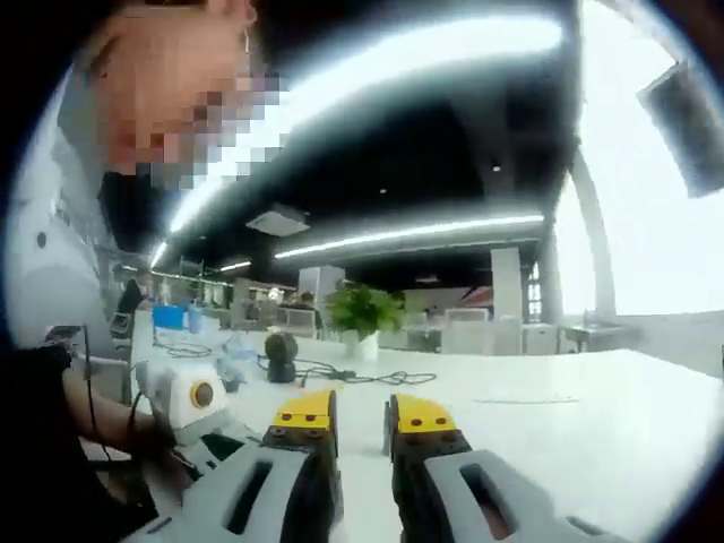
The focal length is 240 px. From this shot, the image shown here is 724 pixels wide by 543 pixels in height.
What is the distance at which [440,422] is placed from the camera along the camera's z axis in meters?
0.077

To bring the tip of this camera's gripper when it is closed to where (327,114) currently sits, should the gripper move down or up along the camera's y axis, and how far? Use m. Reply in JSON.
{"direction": "up", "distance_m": 1.643}

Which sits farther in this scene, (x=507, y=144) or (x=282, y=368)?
(x=507, y=144)

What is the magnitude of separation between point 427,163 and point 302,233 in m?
2.800

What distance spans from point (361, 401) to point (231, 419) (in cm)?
35.3

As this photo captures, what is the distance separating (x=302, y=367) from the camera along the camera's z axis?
0.771 m

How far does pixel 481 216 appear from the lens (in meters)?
3.573

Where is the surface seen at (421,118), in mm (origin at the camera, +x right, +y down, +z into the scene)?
(468, -1558, 1897)

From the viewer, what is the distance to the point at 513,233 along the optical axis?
158.29 inches

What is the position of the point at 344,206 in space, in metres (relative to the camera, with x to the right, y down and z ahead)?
(-0.439, -1.141, 3.592)

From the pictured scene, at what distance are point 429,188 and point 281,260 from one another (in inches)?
144.93

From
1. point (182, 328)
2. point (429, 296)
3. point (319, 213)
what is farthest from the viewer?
point (429, 296)

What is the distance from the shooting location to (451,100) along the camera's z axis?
1587 millimetres

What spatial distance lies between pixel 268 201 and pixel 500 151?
332.6 centimetres

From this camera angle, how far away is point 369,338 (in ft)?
3.115

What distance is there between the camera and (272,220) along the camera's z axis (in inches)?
145.29

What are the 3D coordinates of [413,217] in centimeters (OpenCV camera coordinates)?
(67.3, -102.7, 384.2)

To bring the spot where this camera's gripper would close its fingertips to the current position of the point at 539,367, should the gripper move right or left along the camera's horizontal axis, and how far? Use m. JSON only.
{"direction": "right", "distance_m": 0.607}

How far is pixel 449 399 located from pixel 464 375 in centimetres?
26.3

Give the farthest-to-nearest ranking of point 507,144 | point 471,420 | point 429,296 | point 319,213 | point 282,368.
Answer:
point 429,296 > point 319,213 > point 507,144 > point 282,368 > point 471,420

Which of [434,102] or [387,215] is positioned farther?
[387,215]

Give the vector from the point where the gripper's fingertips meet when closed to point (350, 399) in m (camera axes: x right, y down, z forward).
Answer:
(-0.062, 0.215, 0.363)

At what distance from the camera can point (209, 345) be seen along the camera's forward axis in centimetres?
87.6

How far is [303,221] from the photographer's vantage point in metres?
3.851

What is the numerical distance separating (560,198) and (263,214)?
184.90 inches

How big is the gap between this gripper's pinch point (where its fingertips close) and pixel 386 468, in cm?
20.5

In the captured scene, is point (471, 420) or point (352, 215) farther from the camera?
point (352, 215)
